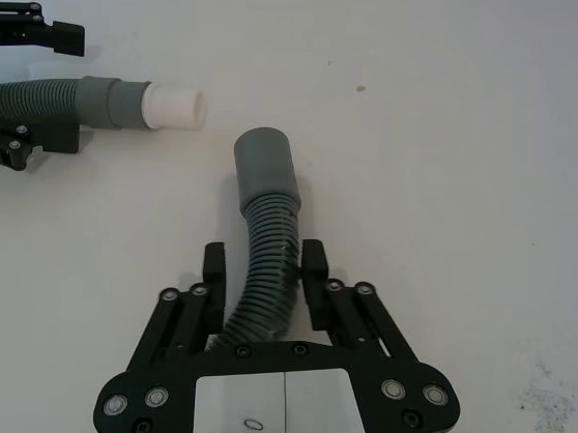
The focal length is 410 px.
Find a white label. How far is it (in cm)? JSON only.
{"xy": [293, 416], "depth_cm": 9.4}
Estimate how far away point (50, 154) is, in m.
0.213
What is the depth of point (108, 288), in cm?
17.7
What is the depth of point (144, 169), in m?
0.205
